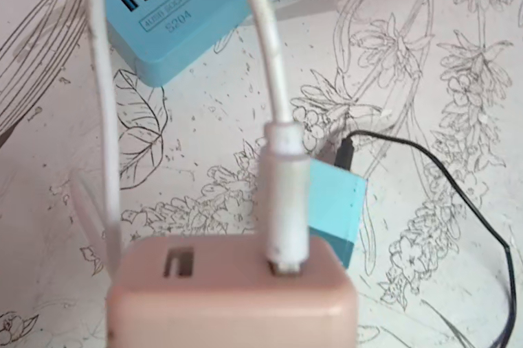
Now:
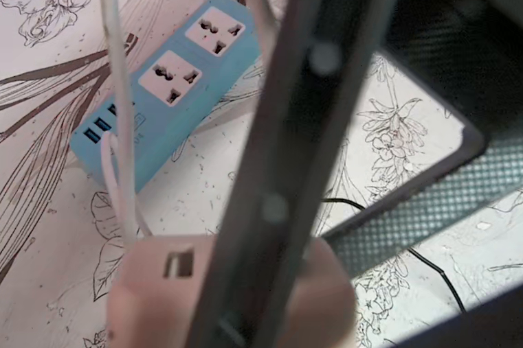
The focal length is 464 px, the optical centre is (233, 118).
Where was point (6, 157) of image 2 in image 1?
[13, 2]
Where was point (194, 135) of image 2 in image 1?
[243, 26]
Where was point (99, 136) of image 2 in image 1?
[136, 3]
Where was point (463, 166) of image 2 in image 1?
moved
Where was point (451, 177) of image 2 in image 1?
moved
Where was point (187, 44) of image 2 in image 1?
out of view
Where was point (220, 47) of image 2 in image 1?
out of view
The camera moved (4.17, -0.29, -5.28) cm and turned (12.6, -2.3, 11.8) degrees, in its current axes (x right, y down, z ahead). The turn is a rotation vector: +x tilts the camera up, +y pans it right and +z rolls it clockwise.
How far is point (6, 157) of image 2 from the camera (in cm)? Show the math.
Match in image 1: (13, 2)
Lens distortion: small, but non-square pixels can throw off triangulation
Depth: about 33.2 cm
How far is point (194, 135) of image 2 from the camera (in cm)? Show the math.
Match in image 1: (243, 26)
Lens distortion: small, but non-square pixels can throw off triangulation
Depth: about 33.7 cm
